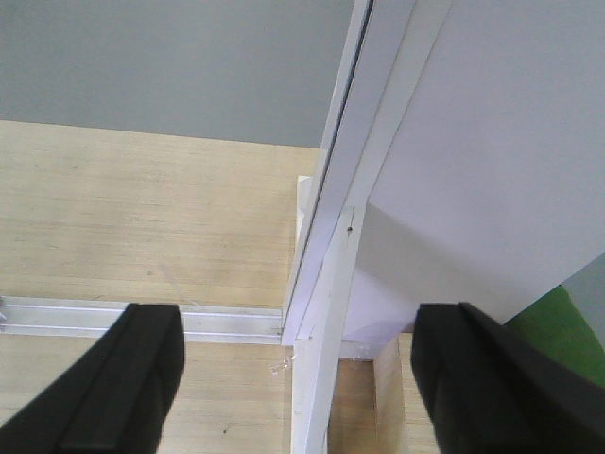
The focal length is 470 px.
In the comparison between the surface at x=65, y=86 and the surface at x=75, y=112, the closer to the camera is the surface at x=65, y=86.
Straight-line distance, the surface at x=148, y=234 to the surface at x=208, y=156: 0.30 m.
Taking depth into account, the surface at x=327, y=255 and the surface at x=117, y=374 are 0.61 m apart.
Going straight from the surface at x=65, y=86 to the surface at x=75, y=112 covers 0.23 m.
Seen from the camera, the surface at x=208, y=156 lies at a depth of 1.38 m.
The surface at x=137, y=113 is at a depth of 1.34 m.
